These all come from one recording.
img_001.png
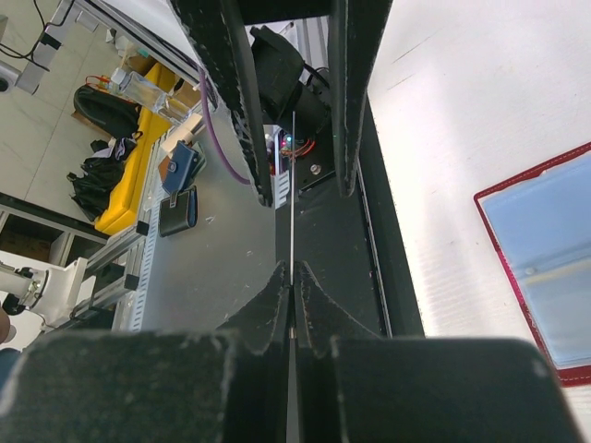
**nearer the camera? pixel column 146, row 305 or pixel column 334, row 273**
pixel column 334, row 273

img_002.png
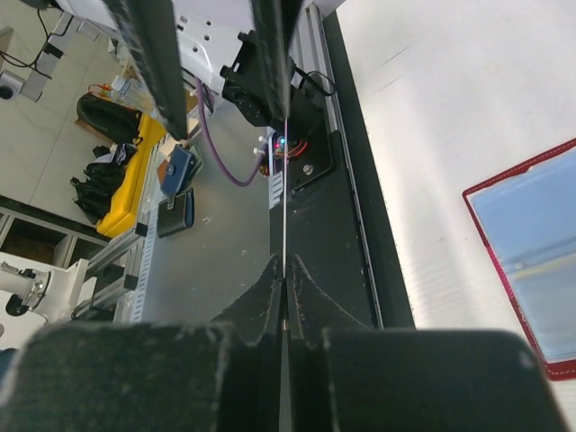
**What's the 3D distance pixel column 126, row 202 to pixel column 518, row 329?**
2.340 meters

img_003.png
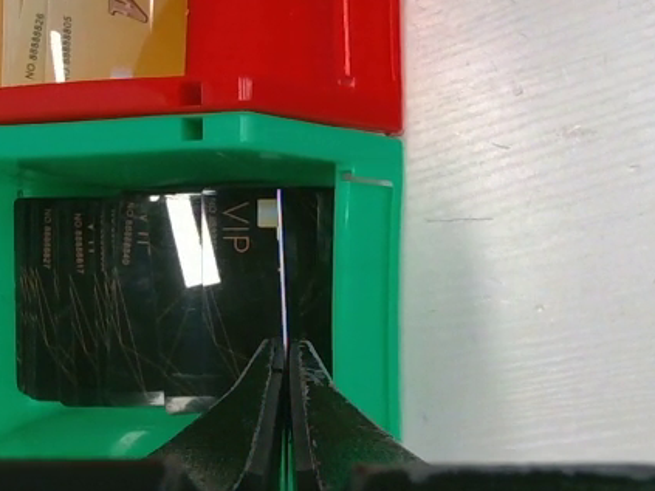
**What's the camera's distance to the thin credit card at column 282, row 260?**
0.234 meters

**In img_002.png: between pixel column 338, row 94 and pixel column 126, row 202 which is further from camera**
pixel column 126, row 202

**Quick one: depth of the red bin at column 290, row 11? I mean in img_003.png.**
0.248 meters

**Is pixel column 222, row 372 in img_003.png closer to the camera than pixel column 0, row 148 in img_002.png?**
yes

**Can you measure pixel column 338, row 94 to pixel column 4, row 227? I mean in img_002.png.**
2.526 meters

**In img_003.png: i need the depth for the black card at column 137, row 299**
0.240 meters

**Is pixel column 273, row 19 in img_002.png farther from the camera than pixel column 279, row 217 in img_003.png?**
no

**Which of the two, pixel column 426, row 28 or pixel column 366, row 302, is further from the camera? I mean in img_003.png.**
pixel column 426, row 28

